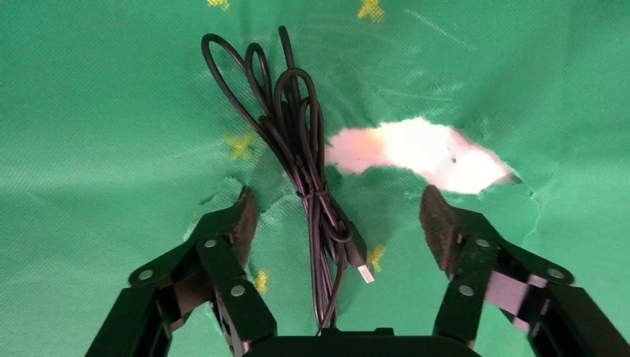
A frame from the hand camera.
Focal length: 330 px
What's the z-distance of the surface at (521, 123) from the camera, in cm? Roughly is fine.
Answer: 16
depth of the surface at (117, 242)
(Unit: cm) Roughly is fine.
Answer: 16
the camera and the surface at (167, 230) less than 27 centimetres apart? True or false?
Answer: true
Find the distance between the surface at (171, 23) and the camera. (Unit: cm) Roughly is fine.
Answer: 14
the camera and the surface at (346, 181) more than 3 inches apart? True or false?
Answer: true
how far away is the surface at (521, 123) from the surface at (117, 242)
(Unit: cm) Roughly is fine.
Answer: 21
